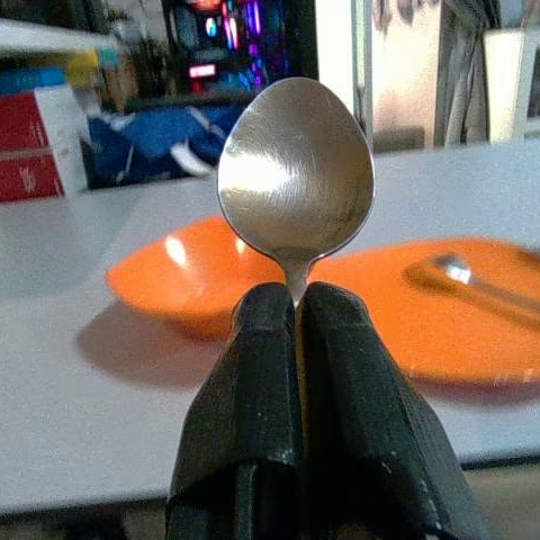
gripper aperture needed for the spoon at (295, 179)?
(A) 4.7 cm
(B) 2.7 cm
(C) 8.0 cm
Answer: A
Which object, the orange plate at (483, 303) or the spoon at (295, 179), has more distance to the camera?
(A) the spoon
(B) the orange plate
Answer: B
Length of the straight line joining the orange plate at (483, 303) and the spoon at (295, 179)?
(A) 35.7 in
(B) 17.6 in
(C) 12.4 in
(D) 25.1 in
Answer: C
